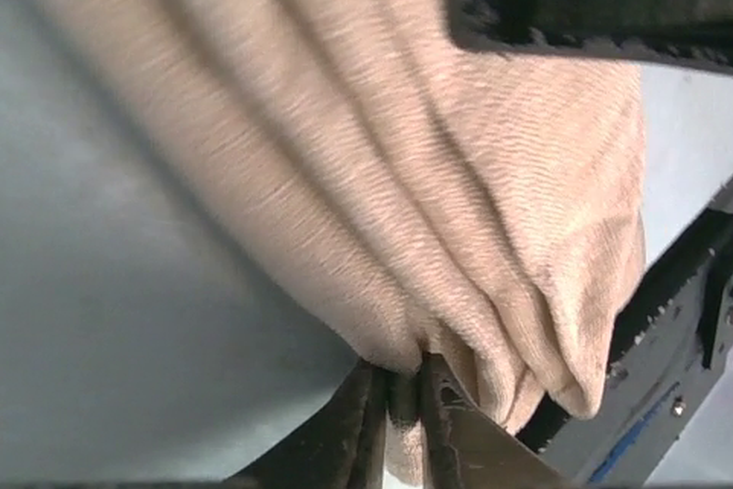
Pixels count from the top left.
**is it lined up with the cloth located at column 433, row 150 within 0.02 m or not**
no

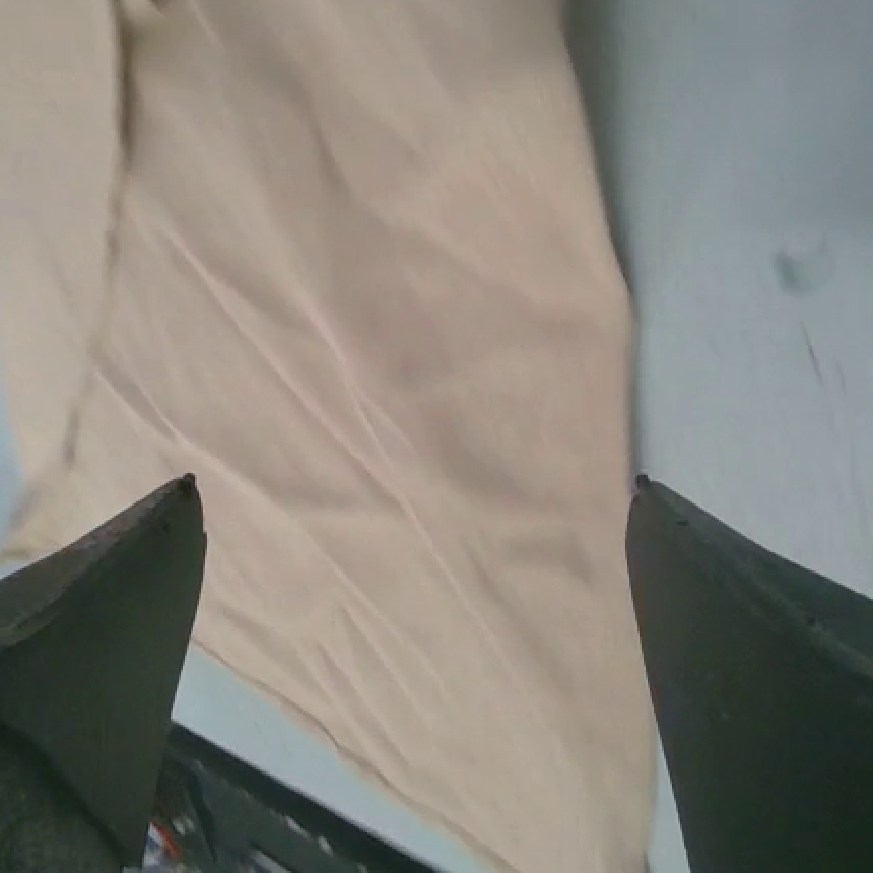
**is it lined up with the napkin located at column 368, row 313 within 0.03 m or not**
no

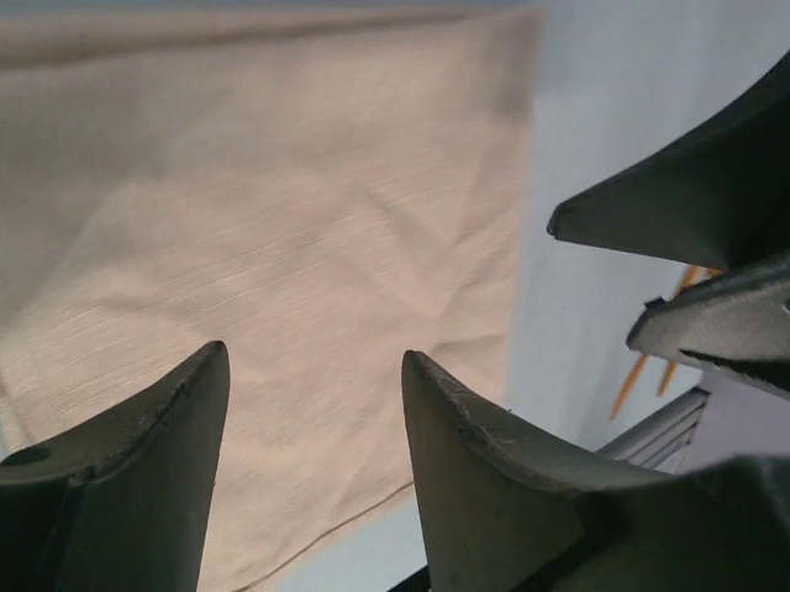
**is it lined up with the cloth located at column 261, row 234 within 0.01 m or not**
no

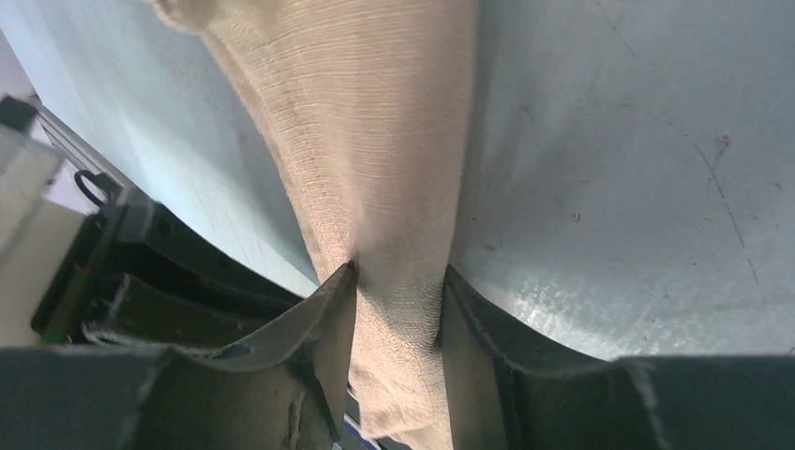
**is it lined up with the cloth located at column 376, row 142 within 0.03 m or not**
no

